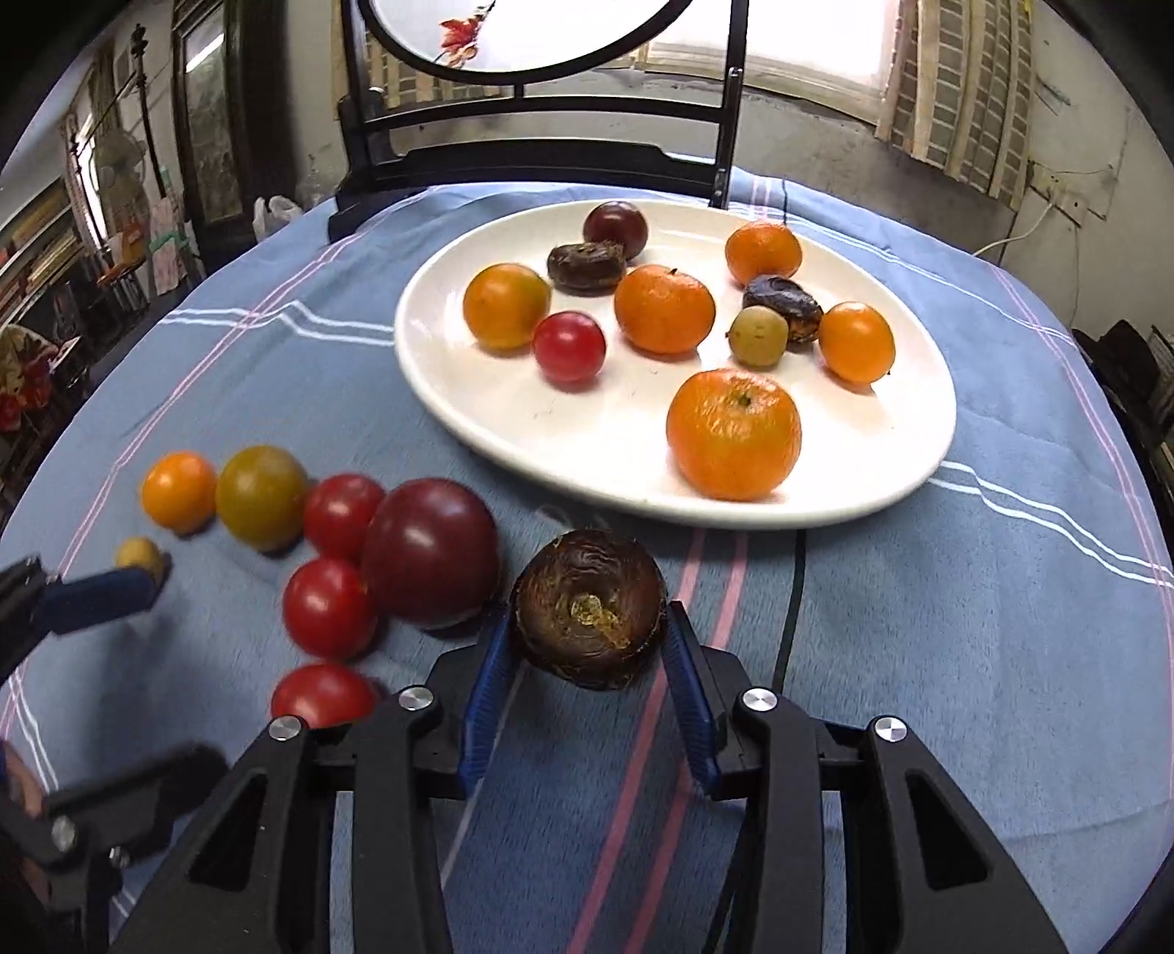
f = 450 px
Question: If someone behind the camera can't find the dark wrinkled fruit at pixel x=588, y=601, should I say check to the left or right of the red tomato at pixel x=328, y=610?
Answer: right

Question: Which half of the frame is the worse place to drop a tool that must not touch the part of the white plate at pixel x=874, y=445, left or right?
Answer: right

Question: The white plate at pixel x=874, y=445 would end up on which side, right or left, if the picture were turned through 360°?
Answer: right

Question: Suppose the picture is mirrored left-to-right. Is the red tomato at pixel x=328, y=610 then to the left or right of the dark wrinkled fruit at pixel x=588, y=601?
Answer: right

